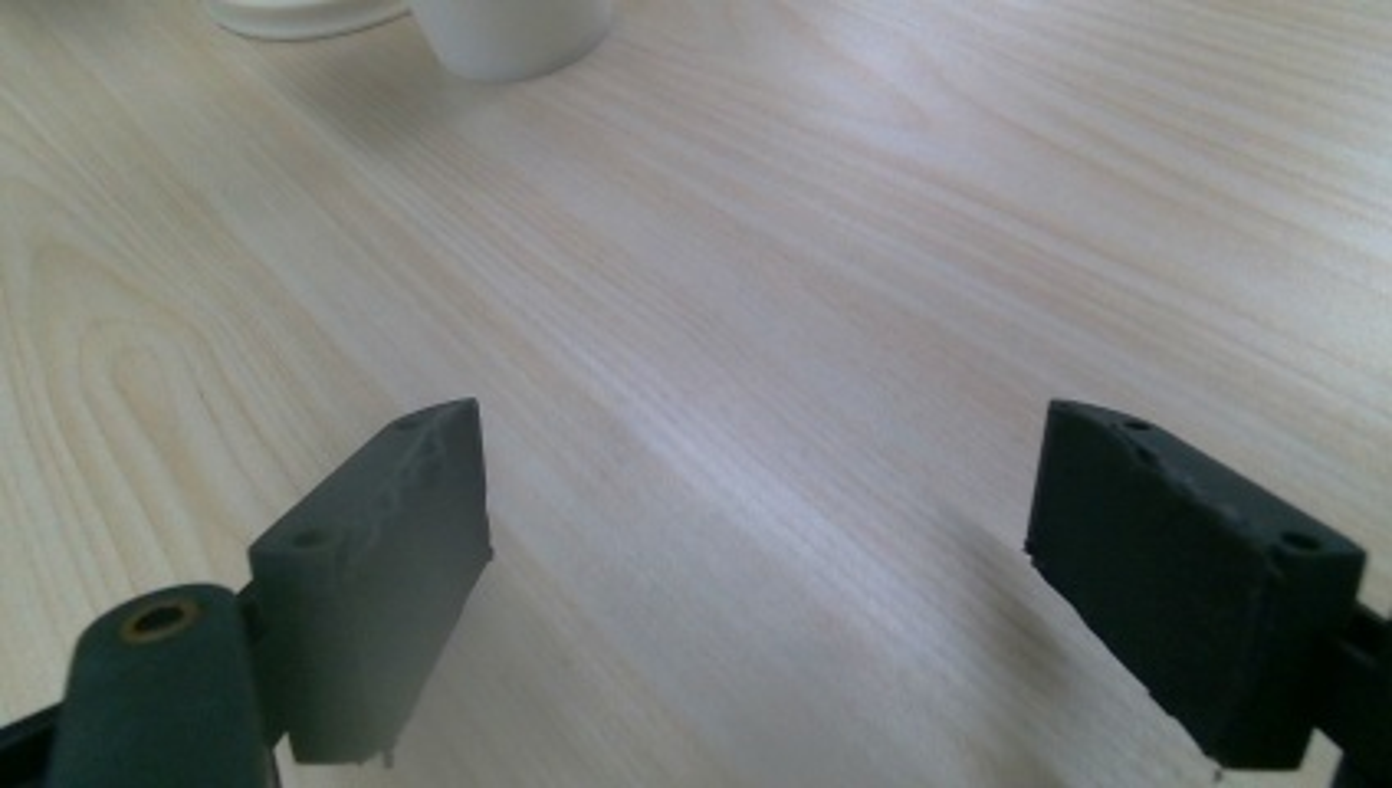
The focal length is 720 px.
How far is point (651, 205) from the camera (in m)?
0.167
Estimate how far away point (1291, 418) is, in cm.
12.5
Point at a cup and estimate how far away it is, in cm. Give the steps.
Location: (500, 41)
Edge pixels: (428, 41), (599, 41)
Size in the image = 599 − 428 = 171 px
Physical size ≈ 4.7 cm
Distance from the camera = focal length × physical size / size in the image = 720 × 4.7 / 171 = 19.8 cm
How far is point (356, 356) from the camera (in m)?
0.152
